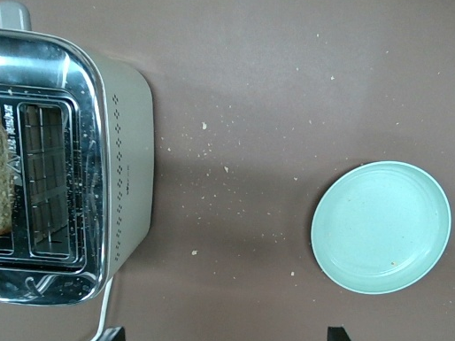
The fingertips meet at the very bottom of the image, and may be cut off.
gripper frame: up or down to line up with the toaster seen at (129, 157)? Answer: The gripper should go up.
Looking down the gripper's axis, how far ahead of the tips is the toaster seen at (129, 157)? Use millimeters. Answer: The toaster seen at (129, 157) is 203 mm ahead.
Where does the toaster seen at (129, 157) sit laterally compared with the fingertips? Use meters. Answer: 0.115 m left, approximately.
